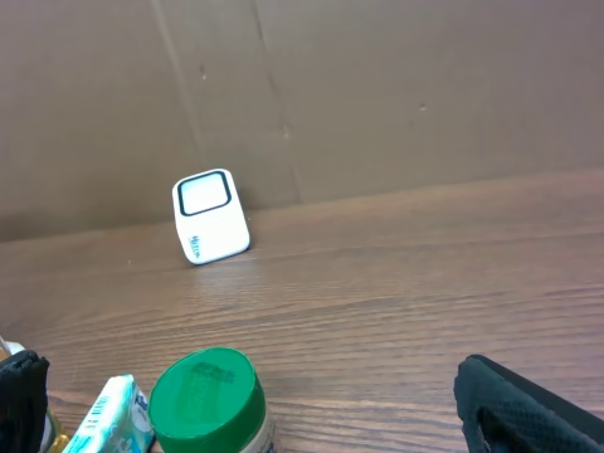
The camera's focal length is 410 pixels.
A vertical line starts at the photo's centre and slides sideways. To reach a side edge without ever crossing the scanner, which way should it slide, left or right?
[A] left
[B] right
Answer:
B
If the arm jogs its gripper a bit to the left in the camera image, does that move it toward or away from the scanner?
[A] toward
[B] away from
Answer:
A
If a spotlight crossed the photo starting at the left edge, would it light the jar after or before lighting the centre?
[A] before
[B] after
Answer:
A
